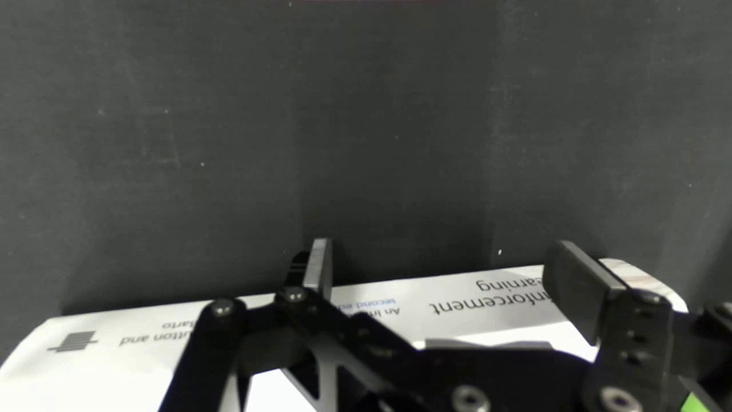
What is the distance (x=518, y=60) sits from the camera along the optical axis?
5.82 inches

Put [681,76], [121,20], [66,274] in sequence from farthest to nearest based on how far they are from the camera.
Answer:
[681,76] → [66,274] → [121,20]

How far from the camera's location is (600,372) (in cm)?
7.6

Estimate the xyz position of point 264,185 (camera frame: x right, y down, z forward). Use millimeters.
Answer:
(-35, -7, 145)

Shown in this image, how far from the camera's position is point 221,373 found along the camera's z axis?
3.23 inches

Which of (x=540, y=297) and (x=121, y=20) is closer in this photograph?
(x=121, y=20)

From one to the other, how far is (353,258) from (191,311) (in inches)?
2.59

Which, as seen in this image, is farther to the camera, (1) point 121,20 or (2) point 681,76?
(2) point 681,76

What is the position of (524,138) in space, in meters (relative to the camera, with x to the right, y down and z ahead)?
(0.067, -0.027, 0.159)

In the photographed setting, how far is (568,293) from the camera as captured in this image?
142 millimetres

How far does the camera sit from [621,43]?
0.154m

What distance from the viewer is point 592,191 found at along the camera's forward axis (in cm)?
17.4

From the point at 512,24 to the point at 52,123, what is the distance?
0.524ft

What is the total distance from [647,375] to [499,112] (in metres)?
0.104

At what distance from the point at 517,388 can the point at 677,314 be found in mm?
69

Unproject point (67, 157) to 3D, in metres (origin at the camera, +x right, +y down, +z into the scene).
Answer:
(-0.096, -0.016, 0.129)

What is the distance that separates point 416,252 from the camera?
0.548 feet

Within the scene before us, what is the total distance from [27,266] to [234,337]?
0.320 ft

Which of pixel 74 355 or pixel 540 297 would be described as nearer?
pixel 74 355

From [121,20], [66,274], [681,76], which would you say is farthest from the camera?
[681,76]

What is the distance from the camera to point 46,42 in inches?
4.62

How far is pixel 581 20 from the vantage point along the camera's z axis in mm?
147

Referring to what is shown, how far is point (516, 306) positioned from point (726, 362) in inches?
2.58
